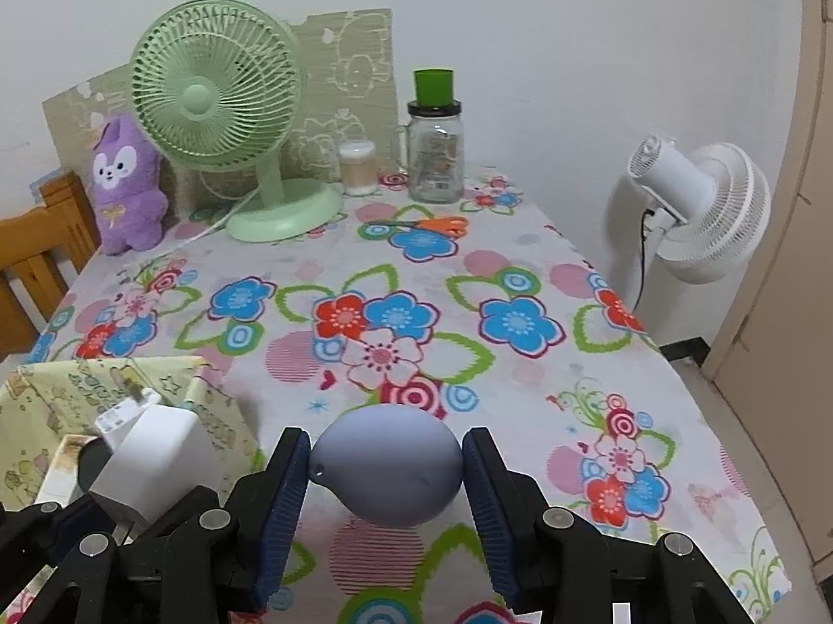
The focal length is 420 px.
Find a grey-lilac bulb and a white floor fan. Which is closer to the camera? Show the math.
Grey-lilac bulb: at (390, 461), depth: about 11.4 cm
White floor fan: at (706, 223), depth: about 54.6 cm
Compare the depths: 11.4 < 54.6
Closer to the camera: grey-lilac bulb
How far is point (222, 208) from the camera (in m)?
0.628
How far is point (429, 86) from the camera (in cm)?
46.5
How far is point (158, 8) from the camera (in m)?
0.412
